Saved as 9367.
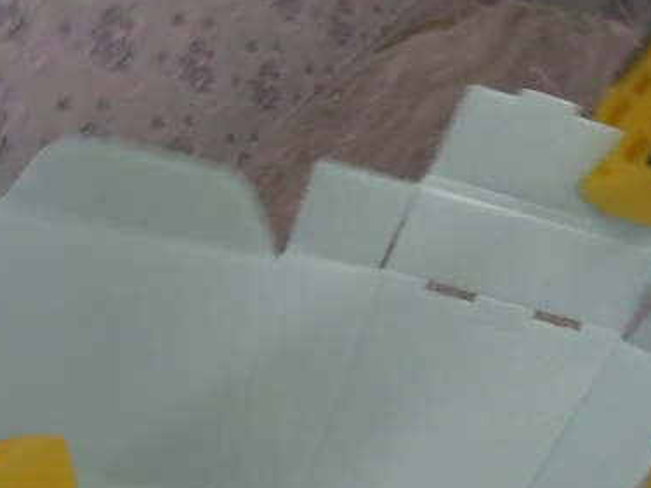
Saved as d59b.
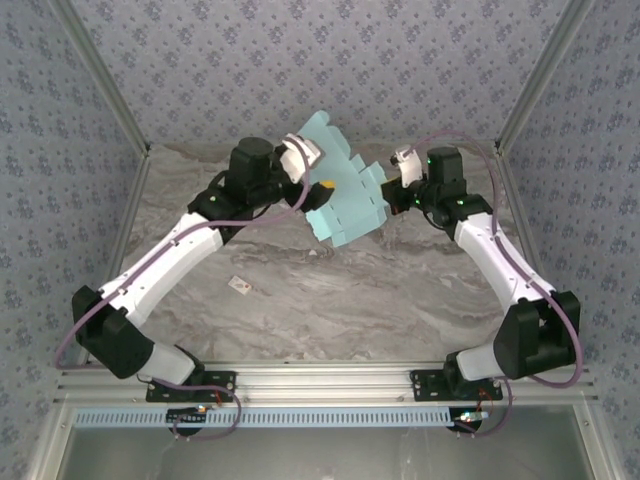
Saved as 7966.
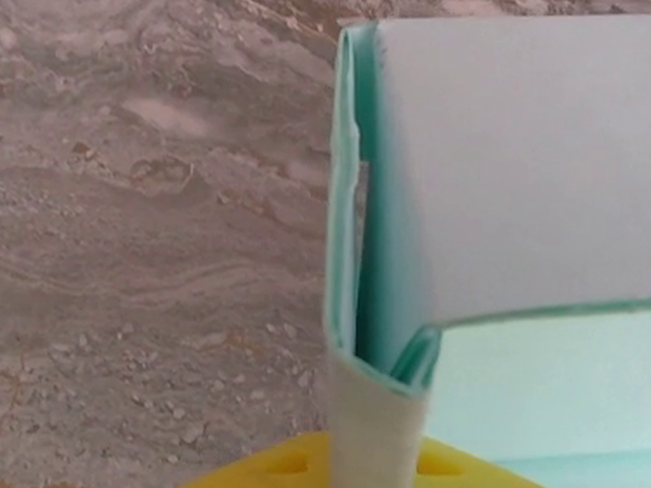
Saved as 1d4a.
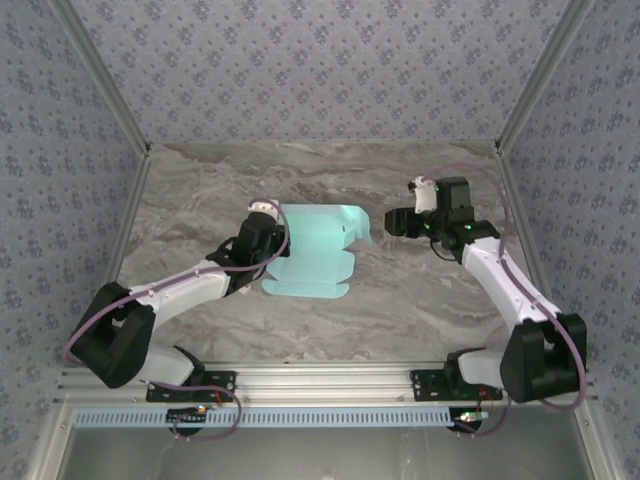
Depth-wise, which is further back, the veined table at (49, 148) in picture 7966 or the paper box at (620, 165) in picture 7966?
the veined table
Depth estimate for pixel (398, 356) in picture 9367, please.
about 27.3 centimeters
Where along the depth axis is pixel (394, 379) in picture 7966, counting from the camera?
about 5.2 centimeters
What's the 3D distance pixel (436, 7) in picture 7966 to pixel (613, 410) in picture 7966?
about 23.6 centimeters
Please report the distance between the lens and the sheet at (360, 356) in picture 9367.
about 27.3 centimeters
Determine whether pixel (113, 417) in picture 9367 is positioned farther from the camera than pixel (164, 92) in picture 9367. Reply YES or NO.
NO
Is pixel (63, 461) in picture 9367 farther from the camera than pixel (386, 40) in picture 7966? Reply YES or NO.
YES
